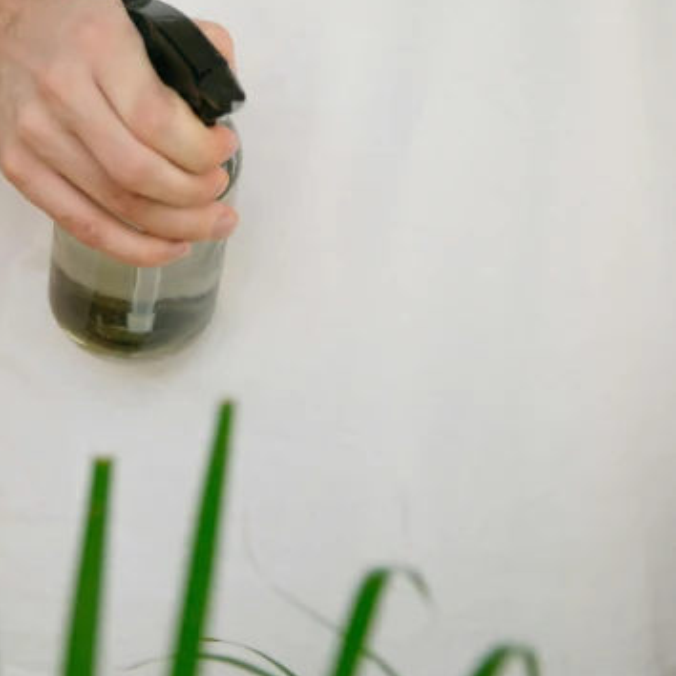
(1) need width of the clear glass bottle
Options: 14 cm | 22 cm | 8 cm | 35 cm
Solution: 8 cm
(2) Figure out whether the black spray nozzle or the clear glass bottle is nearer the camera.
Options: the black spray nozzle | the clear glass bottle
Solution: the black spray nozzle
